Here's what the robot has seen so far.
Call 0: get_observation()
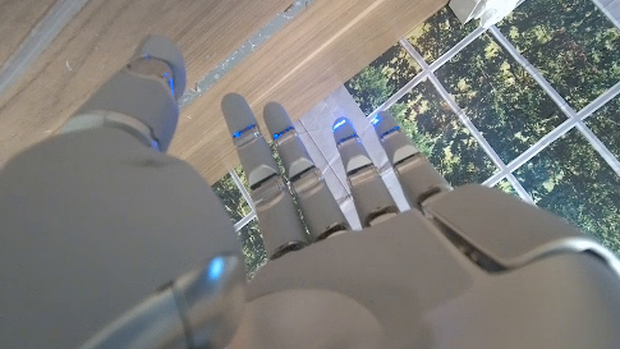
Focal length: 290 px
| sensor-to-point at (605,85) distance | 40.5 cm |
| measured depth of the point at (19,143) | 21.7 cm |
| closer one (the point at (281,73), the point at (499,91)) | The point at (281,73) |
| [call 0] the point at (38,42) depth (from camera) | 16.4 cm |
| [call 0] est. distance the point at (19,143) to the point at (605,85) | 69.2 cm |
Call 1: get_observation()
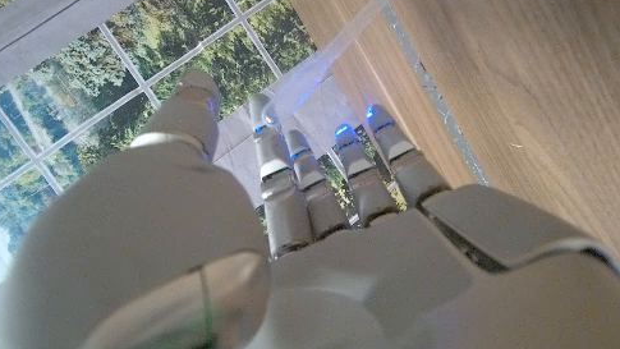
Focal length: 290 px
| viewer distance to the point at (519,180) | 22.3 cm |
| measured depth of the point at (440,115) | 27.5 cm |
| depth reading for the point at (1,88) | 47.7 cm |
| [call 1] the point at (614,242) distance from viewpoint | 17.5 cm |
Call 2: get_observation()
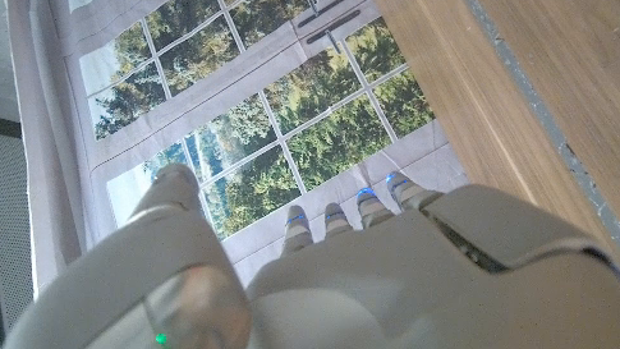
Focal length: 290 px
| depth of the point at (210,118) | 62.6 cm |
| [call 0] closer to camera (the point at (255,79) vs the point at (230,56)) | The point at (230,56) |
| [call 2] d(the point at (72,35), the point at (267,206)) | 69.2 cm |
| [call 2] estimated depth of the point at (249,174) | 58.1 cm |
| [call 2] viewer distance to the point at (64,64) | 76.0 cm |
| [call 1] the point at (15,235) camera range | 47.9 cm |
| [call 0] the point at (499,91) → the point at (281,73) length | 35.7 cm |
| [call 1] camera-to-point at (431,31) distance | 22.1 cm |
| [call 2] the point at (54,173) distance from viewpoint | 67.7 cm |
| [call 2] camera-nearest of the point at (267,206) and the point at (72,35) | The point at (267,206) |
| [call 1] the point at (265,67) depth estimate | 50.7 cm |
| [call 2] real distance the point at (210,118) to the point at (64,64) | 45.2 cm |
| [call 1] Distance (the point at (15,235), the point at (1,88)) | 21.2 cm |
